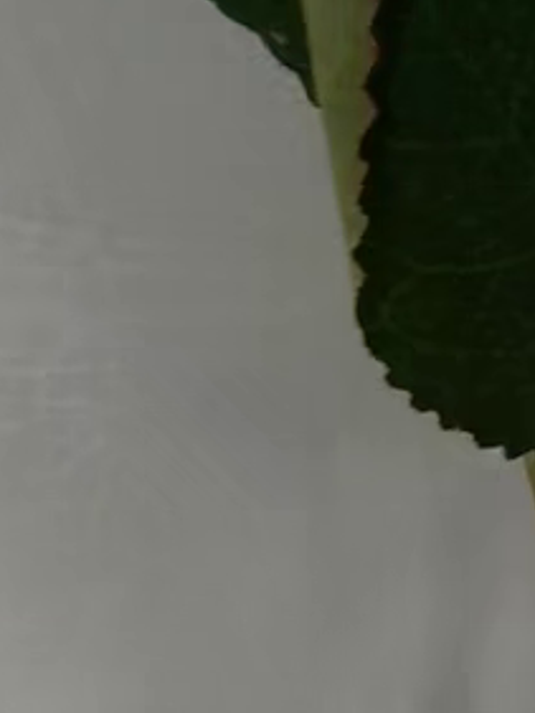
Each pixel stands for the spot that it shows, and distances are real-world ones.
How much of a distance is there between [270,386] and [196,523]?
0.054 feet

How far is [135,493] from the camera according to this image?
105mm

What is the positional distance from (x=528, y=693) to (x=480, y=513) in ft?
0.070

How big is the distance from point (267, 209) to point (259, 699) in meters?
0.052

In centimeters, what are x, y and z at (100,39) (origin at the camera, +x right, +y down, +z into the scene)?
(-1.6, -3.0, 10.2)

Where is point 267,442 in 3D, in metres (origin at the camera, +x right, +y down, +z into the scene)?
(0.000, 0.009, 0.104)

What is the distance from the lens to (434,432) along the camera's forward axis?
0.342ft

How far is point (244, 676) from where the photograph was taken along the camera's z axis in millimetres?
106

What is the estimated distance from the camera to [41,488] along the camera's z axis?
0.105 metres

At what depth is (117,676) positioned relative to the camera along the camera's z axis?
0.348ft

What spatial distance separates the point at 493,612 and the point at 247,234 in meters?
0.048

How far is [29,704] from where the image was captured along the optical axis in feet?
0.349

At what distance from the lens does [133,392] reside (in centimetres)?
10.4

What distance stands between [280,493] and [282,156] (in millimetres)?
34

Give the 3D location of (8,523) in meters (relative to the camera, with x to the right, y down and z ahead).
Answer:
(-0.028, 0.018, 0.105)

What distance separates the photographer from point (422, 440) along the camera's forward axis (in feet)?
0.342

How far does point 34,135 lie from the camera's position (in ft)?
0.337

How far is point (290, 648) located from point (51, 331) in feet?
0.139
